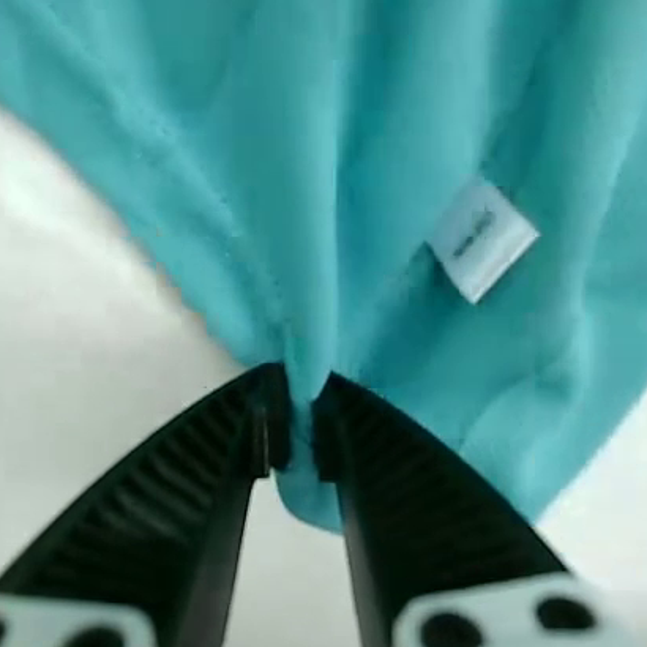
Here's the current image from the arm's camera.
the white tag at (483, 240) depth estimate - 0.13 meters
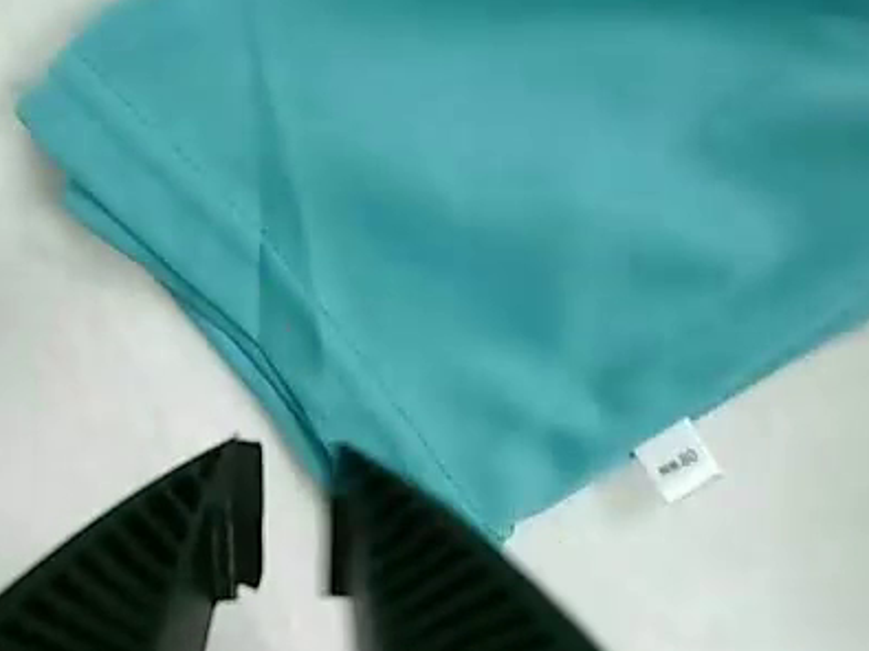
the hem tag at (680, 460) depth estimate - 0.22 meters
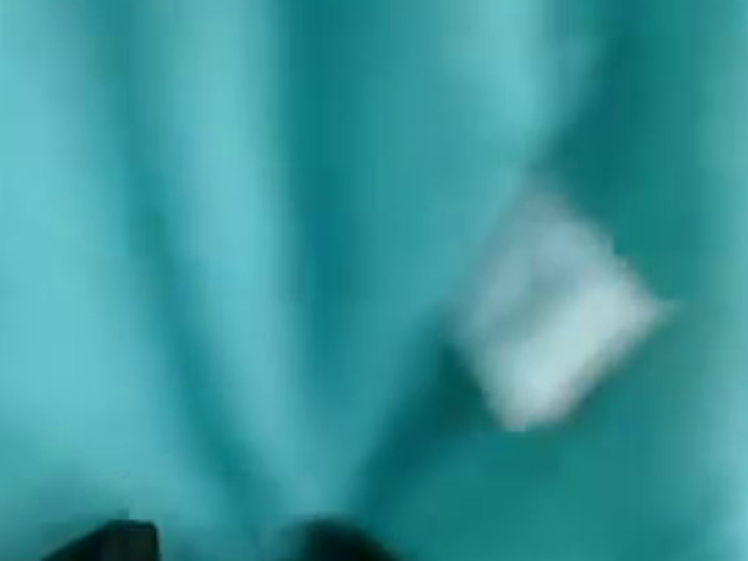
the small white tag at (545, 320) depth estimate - 0.13 meters
